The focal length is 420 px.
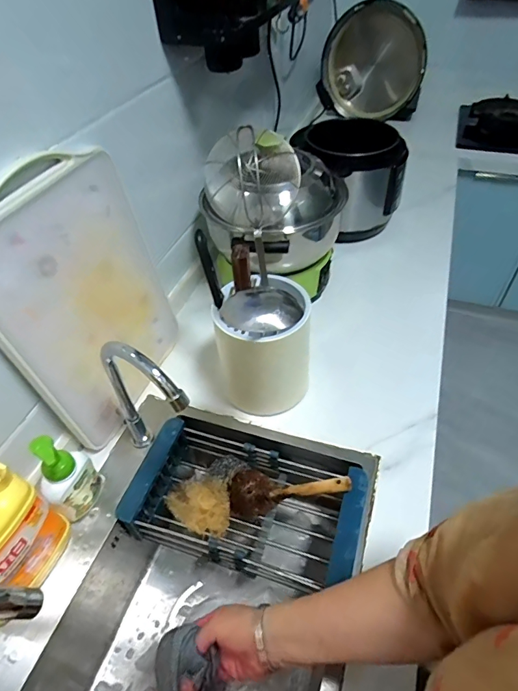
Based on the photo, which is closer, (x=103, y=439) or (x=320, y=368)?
(x=103, y=439)

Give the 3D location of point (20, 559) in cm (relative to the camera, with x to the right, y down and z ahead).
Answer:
(-29.9, 26.9, 52.7)

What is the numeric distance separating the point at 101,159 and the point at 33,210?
14.8cm

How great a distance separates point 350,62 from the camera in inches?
44.56

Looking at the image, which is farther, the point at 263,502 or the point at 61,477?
the point at 263,502

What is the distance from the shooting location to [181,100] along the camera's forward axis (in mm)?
859

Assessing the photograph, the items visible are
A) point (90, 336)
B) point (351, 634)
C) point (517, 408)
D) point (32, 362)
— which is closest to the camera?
point (351, 634)

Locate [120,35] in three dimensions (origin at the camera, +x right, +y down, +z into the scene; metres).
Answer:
(-0.248, -0.557, 0.755)

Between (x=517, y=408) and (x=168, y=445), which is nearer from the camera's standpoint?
(x=168, y=445)

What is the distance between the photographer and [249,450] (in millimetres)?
756

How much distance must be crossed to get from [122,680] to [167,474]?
0.325 meters

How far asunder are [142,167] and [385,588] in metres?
0.908

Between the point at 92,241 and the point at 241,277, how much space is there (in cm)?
25.7

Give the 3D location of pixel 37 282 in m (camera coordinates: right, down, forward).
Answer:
(-0.299, -0.085, 0.568)

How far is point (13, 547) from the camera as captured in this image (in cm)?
51.6

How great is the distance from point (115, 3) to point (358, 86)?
71.9cm

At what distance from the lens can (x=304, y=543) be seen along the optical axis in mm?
798

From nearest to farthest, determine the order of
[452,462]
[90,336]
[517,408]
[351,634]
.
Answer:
[351,634] → [90,336] → [452,462] → [517,408]

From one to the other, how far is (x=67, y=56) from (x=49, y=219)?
1.375 feet

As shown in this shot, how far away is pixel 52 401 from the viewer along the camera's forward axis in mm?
629

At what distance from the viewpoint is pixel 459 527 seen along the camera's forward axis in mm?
367

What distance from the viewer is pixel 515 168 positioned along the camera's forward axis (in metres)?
1.458

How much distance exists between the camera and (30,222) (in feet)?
1.793
